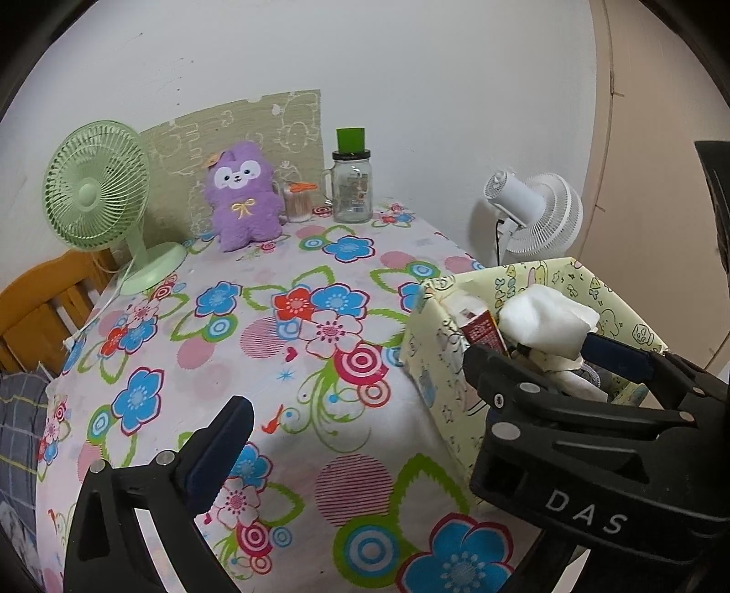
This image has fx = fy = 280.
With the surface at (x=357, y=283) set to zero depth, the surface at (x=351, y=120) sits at 6 inches.
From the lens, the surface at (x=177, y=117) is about 14 inches away.
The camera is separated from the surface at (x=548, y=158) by 29 inches.
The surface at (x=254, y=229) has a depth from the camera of 18 inches.
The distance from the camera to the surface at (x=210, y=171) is 17 inches.
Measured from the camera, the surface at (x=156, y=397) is 9 inches away.
